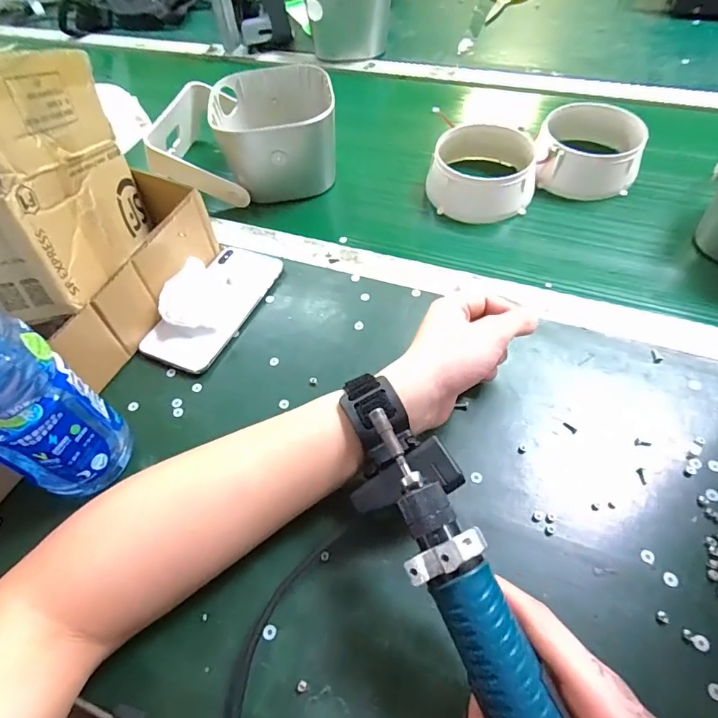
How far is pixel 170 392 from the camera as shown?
409 mm

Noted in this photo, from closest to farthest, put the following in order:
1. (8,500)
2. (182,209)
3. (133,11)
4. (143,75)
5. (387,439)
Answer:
(387,439) < (8,500) < (182,209) < (133,11) < (143,75)

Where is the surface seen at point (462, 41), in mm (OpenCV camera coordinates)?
(179, -547, 778)

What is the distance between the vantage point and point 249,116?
59.6 centimetres

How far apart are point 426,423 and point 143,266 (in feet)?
0.940

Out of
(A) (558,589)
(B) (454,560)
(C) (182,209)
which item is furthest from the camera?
(C) (182,209)

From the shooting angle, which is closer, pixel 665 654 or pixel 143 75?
pixel 665 654

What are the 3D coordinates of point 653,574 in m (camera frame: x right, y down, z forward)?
(0.198, 0.145, 0.304)

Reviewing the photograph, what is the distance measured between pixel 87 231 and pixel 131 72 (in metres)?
0.918

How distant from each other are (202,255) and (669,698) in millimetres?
508

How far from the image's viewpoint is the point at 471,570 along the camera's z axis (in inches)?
8.93

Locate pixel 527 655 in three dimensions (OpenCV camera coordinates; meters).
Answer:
(0.081, 0.142, 0.217)

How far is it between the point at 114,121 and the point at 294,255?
0.364 metres

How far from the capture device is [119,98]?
2.137ft

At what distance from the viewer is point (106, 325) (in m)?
0.391

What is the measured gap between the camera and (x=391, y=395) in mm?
295

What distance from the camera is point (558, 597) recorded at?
29.7 centimetres

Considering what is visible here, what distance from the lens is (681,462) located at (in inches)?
13.52

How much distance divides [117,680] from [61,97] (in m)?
0.438

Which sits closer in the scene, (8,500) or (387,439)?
(387,439)

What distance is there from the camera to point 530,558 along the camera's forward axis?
31.4 cm

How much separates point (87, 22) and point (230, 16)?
380 millimetres

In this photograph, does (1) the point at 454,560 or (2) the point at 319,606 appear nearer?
(1) the point at 454,560
